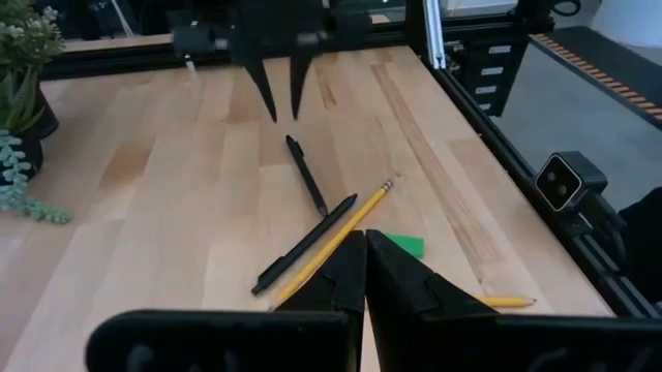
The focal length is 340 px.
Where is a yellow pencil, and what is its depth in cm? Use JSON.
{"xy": [375, 197], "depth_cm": 35.5}
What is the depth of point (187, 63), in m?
0.60
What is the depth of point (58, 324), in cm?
27.3
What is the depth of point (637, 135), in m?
1.79
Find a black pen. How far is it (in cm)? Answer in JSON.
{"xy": [286, 259], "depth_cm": 30.2}
